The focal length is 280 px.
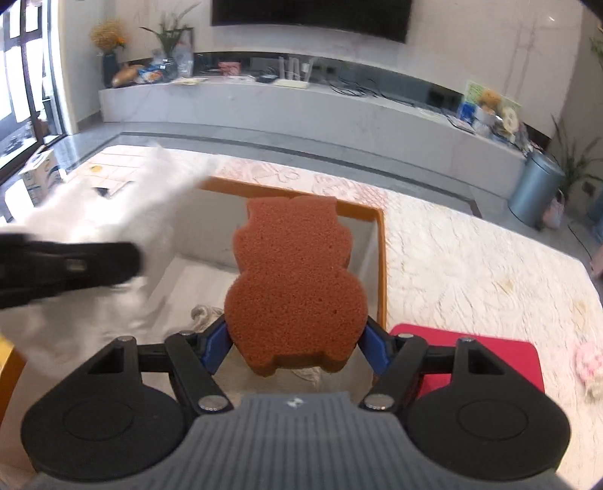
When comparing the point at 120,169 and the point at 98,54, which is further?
the point at 98,54

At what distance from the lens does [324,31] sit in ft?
3.97

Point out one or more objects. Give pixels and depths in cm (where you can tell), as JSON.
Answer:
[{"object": "brown bear-shaped foam sponge", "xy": [296, 287]}, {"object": "patterned cream tablecloth", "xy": [471, 264], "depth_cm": 33.5}, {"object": "box", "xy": [381, 264]}, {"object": "flat red mat", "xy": [516, 362]}, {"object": "grey-blue cylindrical bin", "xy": [535, 189], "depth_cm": 104.9}]

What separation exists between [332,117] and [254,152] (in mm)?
450

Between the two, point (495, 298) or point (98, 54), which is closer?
point (495, 298)

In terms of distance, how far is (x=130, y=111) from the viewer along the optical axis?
1583 mm

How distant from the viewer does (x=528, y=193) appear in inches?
43.15

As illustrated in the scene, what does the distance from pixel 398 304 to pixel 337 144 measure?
1341 mm

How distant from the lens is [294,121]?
1423mm

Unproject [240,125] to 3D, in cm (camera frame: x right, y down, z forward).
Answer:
(-33.5, -74.6, 151.1)

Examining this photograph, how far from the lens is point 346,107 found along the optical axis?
1.30 metres

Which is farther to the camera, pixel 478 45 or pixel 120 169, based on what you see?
pixel 478 45

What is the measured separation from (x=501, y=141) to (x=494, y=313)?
4.853ft

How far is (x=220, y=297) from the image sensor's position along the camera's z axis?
0.26 metres

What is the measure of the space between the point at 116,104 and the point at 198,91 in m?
0.78

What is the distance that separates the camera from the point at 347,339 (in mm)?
100

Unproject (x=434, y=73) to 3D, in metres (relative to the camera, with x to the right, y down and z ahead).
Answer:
(0.761, -0.999, 1.203)

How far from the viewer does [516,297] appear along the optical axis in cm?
30.0
